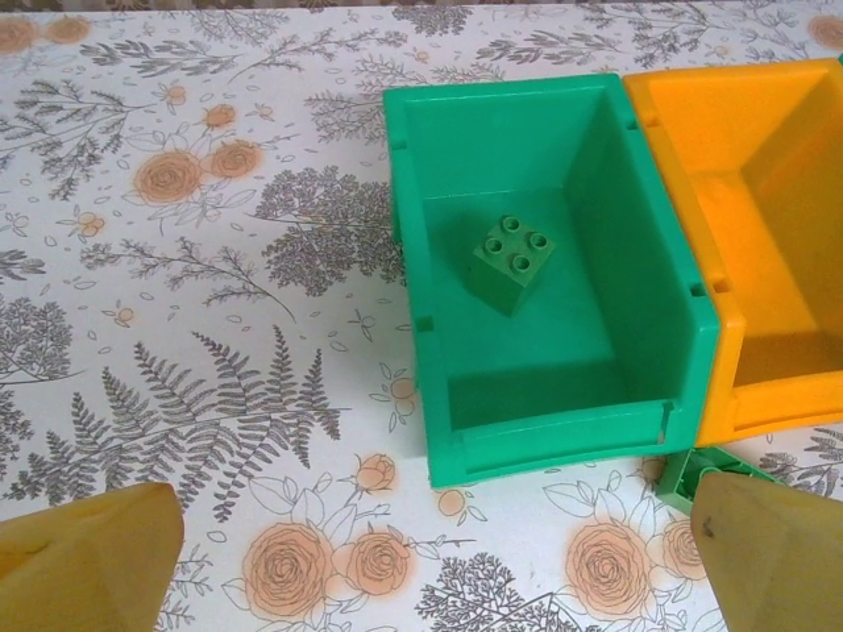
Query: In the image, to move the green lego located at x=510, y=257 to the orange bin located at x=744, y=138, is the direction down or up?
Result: Up
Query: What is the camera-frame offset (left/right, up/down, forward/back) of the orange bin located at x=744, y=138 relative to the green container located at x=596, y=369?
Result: Right by 9.8 cm, up by 13.3 cm, forward by 2.8 cm
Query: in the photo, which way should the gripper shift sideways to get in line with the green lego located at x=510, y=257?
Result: Right
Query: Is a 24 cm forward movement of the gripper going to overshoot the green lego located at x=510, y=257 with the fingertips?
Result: Yes
